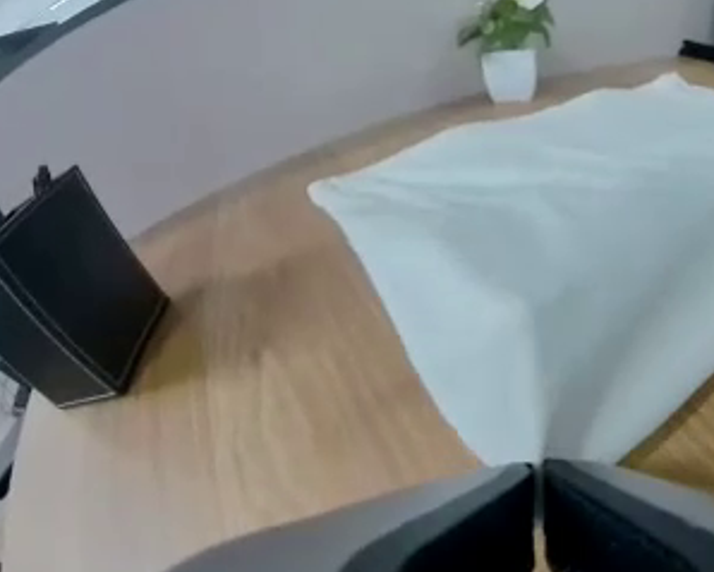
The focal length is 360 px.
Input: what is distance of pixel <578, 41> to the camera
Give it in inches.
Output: 17.4
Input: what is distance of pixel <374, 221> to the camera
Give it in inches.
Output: 10.3
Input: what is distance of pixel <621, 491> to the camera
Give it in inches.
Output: 2.5
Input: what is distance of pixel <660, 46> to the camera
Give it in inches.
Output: 18.1
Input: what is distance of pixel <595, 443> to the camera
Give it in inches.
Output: 4.1
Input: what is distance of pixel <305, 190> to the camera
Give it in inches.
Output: 14.6
